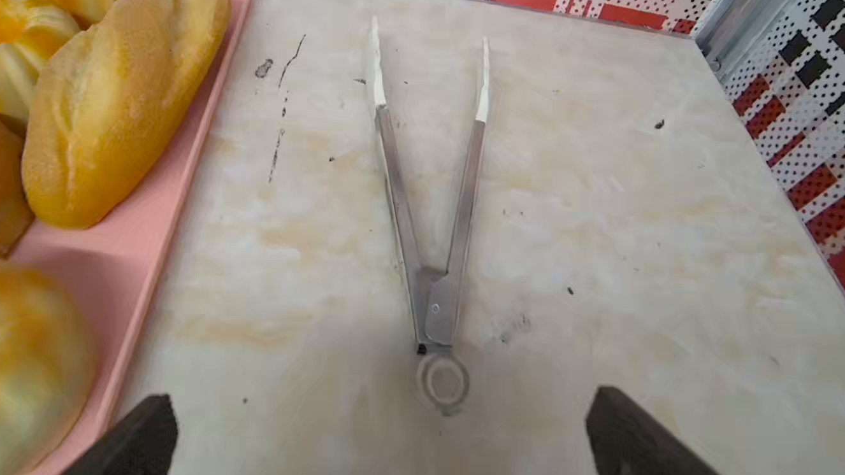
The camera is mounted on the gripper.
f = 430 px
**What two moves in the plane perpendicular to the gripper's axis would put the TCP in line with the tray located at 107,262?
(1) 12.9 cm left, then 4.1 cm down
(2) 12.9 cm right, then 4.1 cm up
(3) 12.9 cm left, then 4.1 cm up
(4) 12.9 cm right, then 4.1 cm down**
(1) 12.9 cm left, then 4.1 cm down

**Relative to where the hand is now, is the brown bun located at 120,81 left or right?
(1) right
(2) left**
(2) left

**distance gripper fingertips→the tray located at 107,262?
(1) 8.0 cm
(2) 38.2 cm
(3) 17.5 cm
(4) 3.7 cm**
(3) 17.5 cm

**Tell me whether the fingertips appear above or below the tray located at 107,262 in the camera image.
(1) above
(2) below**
(2) below

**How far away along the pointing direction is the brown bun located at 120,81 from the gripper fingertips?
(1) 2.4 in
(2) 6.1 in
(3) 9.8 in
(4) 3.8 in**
(2) 6.1 in

